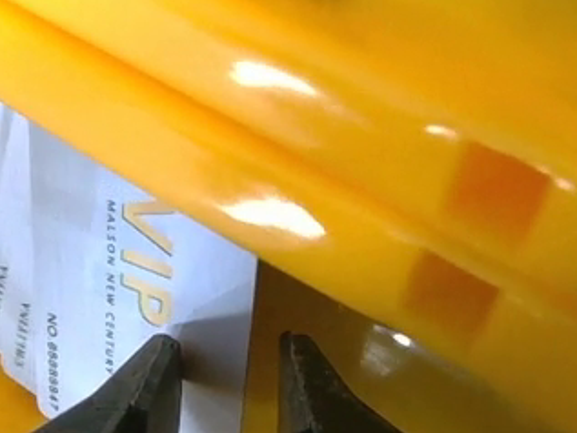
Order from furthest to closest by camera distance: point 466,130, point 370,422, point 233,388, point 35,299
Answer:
point 35,299 → point 233,388 → point 370,422 → point 466,130

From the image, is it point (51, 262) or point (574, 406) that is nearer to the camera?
point (574, 406)

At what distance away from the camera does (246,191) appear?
79 mm

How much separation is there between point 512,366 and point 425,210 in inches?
0.64

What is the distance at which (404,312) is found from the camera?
75 millimetres

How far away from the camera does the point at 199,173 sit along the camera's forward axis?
0.266 ft

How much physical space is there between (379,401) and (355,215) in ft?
0.296

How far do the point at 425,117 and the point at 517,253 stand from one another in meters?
0.014

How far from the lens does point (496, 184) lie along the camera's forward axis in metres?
0.067

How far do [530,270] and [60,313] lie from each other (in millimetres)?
117

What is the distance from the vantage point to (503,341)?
71 mm

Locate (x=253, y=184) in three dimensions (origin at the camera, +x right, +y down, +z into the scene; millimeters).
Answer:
(-3, -3, 78)

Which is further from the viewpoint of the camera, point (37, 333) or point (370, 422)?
point (37, 333)

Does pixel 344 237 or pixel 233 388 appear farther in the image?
pixel 233 388

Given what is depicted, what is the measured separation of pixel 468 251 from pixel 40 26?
0.053m

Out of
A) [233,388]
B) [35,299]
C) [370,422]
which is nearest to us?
[370,422]

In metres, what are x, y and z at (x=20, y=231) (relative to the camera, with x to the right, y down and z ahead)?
(-0.059, 0.004, 0.174)

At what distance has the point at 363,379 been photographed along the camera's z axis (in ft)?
0.507

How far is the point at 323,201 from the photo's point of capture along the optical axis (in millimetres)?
75

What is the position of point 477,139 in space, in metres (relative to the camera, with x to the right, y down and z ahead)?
(0.016, -0.006, 0.067)

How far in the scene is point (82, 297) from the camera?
0.158 meters

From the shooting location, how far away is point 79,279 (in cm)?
15.8
